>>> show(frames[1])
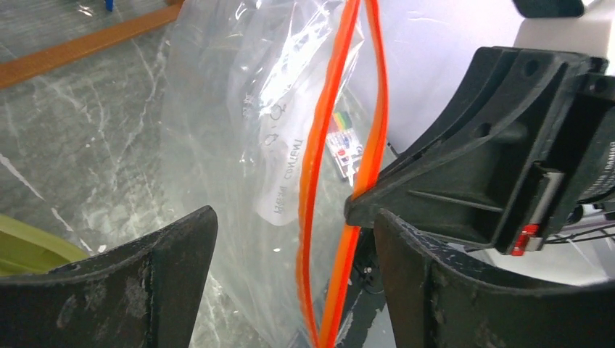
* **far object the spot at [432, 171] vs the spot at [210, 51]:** spot at [210, 51]
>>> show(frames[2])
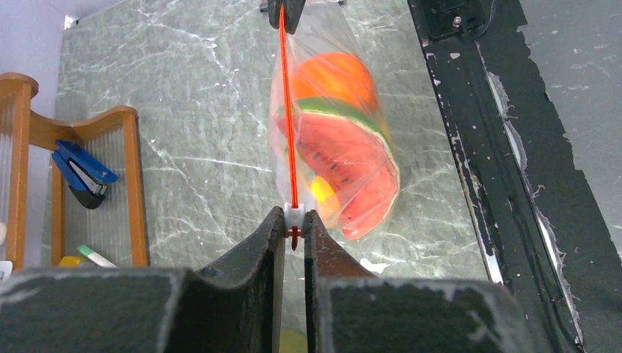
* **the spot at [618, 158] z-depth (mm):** 325
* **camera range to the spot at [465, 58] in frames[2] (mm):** 400
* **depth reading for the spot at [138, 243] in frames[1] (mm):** 97
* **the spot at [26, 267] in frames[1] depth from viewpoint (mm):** 246
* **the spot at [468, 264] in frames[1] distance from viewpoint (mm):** 82
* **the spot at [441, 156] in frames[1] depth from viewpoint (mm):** 154
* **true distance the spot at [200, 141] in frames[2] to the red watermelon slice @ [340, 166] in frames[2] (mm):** 346
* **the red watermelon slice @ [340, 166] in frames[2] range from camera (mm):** 229
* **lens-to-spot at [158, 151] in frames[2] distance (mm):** 531
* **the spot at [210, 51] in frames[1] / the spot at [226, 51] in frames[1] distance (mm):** 31
